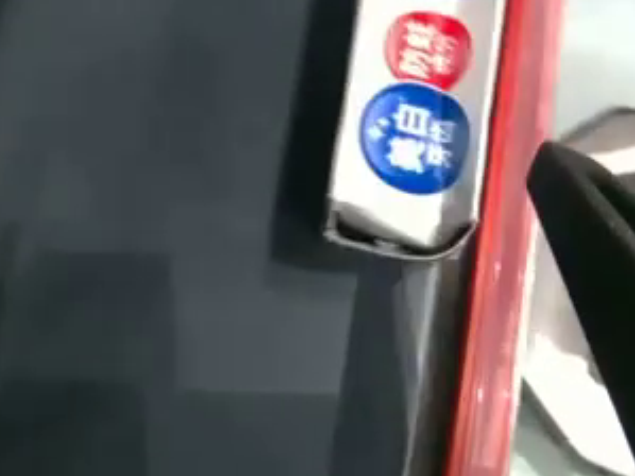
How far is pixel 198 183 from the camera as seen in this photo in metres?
0.173

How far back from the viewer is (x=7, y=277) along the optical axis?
0.539 ft

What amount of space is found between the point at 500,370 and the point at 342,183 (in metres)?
0.060

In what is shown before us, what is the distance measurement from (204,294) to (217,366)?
0.017 metres

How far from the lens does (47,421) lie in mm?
157

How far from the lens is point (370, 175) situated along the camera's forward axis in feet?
0.563

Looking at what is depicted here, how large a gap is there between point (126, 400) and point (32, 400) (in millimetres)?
23

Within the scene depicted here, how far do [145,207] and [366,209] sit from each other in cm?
5.4

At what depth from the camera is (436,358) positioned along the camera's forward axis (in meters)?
0.176

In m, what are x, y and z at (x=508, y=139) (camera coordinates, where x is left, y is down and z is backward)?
(-0.050, -0.027, -0.196)

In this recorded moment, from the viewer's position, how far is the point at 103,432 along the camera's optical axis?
0.157 m

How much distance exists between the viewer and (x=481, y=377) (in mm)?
177

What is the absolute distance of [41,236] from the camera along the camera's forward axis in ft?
0.549

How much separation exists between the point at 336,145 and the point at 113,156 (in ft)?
0.187

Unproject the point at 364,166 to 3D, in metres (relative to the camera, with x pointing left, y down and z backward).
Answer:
(-0.011, -0.017, -0.172)

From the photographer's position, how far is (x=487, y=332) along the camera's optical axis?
0.592 feet

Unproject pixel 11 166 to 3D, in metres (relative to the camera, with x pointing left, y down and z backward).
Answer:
(0.080, -0.018, -0.171)
